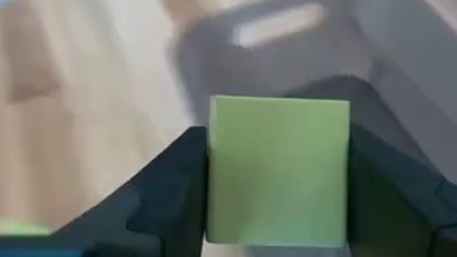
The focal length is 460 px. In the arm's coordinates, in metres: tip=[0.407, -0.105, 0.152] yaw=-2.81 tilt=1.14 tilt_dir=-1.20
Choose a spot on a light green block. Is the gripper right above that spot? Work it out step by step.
Light green block: pixel (279, 169)
Spot straight below the gripper: (265, 144)
Offset right in the image ≈ 0.002 m
Offset up in the image ≈ -0.012 m
Image right, in the arm's axes = (cos(yaw), sin(yaw)) = (cos(-2.81), sin(-2.81)) = (-0.946, -0.326)
Image up, in the arm's axes = (-sin(yaw), cos(yaw)) = (0.326, -0.946)
Move = offset right · image right + offset up · image up = 0.002 · (-0.946, -0.326) + (-0.012) · (0.326, -0.946) = (-0.006, 0.011) m
New position = tip + move = (0.407, -0.105) + (-0.006, 0.011) = (0.401, -0.094) m
Distance to move = √((-0.006)² + 0.011²) = 0.013 m
Lined up (within 0.02 m)? 0.013 < 0.02, so yes
